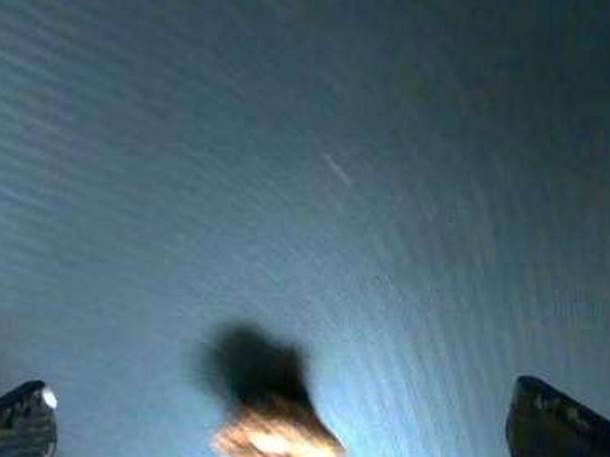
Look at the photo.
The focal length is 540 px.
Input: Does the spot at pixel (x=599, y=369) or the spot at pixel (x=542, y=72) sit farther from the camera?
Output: The spot at pixel (x=599, y=369).
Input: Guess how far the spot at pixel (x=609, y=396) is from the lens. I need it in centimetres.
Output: 24.2 cm.
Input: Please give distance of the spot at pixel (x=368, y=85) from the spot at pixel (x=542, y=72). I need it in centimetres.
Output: 5.8 cm.
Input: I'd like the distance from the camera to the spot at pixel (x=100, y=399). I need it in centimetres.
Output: 19.4 cm.
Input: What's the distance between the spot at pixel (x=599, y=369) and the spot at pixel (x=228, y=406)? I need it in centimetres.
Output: 15.7 cm.
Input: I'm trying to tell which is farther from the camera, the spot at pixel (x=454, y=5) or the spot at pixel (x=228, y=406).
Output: The spot at pixel (x=228, y=406).
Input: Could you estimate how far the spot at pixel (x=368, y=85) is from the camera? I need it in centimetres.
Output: 16.5 cm.
